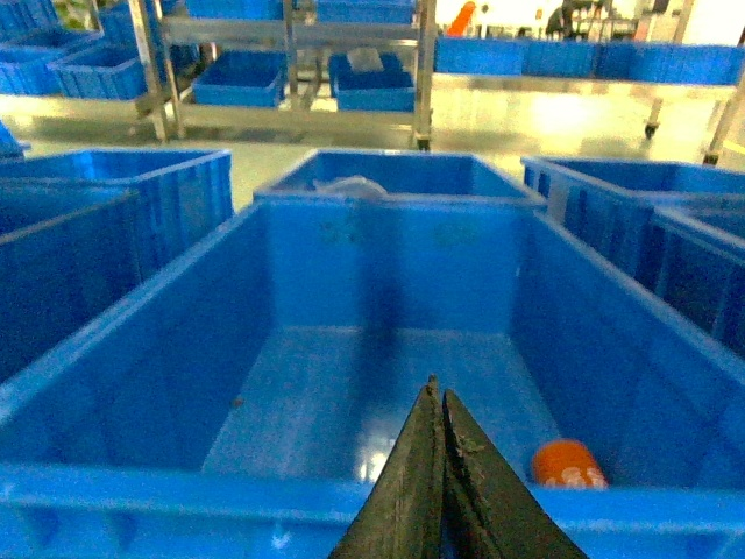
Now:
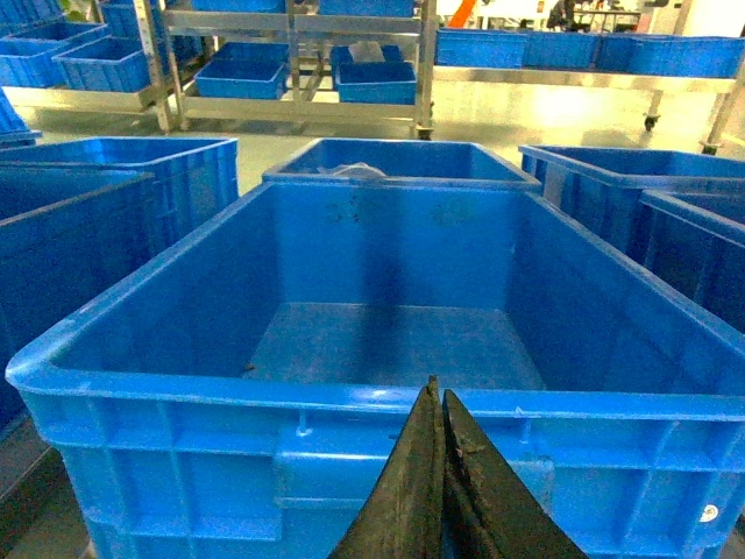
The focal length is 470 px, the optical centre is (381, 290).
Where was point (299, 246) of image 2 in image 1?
[292, 268]
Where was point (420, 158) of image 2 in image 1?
[420, 172]
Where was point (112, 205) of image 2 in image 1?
[92, 227]
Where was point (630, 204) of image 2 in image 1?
[640, 224]
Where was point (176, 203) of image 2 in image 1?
[165, 219]
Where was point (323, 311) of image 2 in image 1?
[317, 336]
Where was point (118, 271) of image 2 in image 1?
[99, 297]
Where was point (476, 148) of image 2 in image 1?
[477, 161]
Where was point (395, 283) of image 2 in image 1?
[393, 306]
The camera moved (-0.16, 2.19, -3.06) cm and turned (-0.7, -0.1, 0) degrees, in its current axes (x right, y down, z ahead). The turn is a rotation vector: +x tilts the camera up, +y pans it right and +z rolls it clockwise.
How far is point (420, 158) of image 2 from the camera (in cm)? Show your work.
Match in image 1: (420, 172)
Lens distortion: small
Corrected for the turn = (420, 172) rotated by (0.7, 0.1, 0) degrees = (421, 166)
Parallax in y = 166 - 158 = 8 px, too small to triangulate
Depth ≈ 99.2 cm
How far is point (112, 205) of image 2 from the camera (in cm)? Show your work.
Match in image 1: (92, 227)
Lens distortion: small
Corrected for the turn = (92, 227) rotated by (0.7, 0.1, 0) degrees = (93, 221)
Parallax in x = 93 - 112 = -19 px
Pixels from centre = 93 - 381 = -288 px
Depth = (focal length × move right - pixels from centre × move ahead) / parallax = (470 × (-0.16) - (-288) × (-3.06)) / (-19) = (-75.2 - 881.28) / (-19) = -956.48 / (-19) = 50.3 cm
